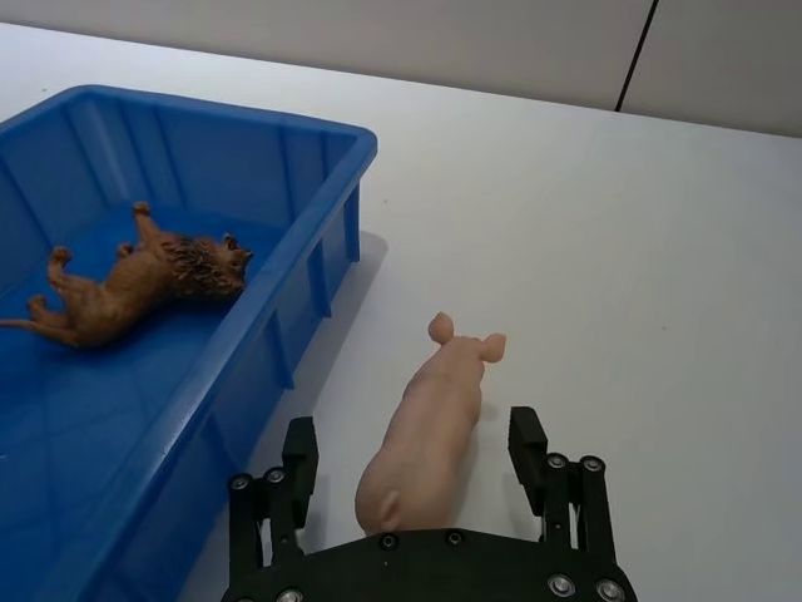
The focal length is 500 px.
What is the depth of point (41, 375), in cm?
22.5
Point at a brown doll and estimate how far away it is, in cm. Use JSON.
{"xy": [132, 285], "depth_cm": 23.6}
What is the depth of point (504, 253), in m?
0.314
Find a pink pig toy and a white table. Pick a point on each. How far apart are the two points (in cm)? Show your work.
Pink pig toy: at (431, 413), depth: about 17.3 cm
White table: at (652, 252), depth: about 32.1 cm
Gap across the image: about 17.0 cm
Depth gap = 32.1 - 17.3 = 14.8 cm
Distance = sqrt(gap across the image^2 + depth gap^2) = sqrt(17.0^2 + 14.8^2) = 22.5 cm
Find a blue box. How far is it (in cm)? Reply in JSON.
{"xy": [213, 105], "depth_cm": 26.5}
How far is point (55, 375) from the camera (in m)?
0.226
